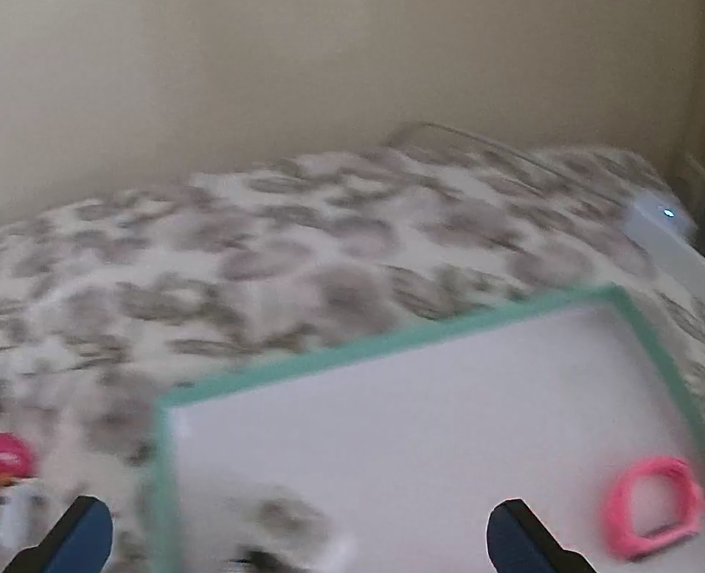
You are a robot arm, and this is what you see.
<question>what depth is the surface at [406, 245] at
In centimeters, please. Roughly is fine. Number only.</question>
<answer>34</answer>
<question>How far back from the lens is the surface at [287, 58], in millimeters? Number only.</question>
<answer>409</answer>
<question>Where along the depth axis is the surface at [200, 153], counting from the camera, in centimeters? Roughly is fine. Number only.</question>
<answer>47</answer>
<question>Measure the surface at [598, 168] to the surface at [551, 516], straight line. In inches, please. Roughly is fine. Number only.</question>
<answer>14</answer>
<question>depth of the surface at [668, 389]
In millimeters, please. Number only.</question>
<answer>219</answer>
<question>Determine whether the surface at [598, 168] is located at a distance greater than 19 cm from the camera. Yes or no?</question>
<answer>Yes.</answer>
